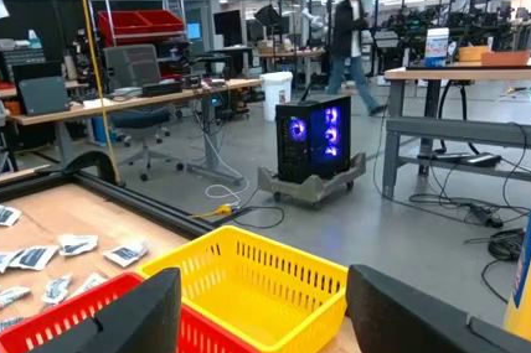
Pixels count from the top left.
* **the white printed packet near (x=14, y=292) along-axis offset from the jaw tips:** 26.5 cm.
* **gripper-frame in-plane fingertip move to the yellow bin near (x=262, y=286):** Right 2.6 cm, down 14.0 cm.
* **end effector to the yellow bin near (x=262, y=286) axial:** 23.2 cm.
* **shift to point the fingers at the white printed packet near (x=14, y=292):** Left 23.0 cm, down 16.9 cm.
